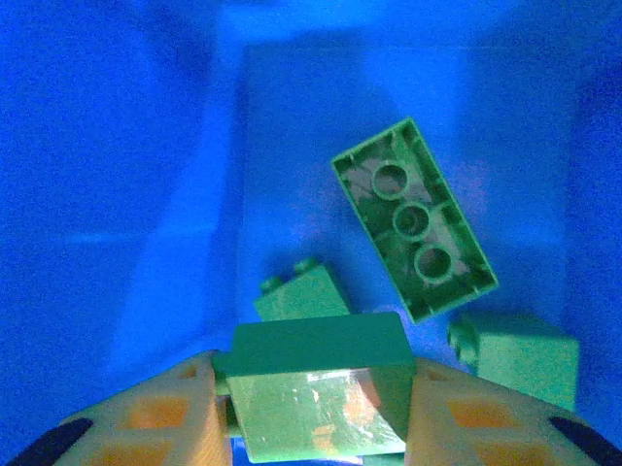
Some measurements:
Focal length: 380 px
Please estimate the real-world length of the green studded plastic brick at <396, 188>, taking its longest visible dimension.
It measures roughly 0.067 m.

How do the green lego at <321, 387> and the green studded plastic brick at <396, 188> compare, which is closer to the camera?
The green lego is closer to the camera.

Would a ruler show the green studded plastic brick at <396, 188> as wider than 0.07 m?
No

